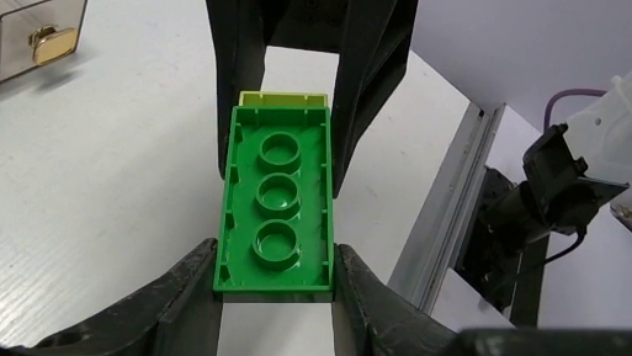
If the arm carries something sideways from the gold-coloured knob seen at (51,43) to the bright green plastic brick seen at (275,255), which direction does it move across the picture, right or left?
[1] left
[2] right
2
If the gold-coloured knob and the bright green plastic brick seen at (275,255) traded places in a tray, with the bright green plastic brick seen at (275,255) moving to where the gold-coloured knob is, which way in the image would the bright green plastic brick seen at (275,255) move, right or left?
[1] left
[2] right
1
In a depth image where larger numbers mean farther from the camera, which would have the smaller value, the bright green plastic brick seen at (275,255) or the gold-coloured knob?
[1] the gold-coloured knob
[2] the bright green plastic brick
2
